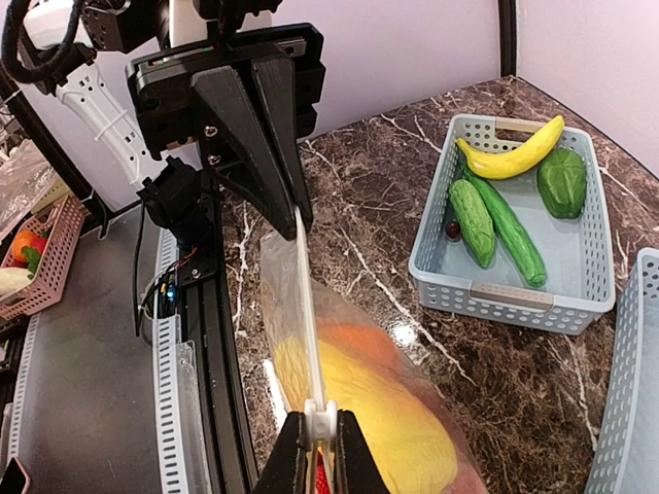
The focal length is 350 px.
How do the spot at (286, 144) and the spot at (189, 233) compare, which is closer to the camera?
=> spot at (286, 144)
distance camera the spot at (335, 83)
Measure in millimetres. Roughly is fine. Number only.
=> 635
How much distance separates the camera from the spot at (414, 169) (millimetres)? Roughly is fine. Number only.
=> 541
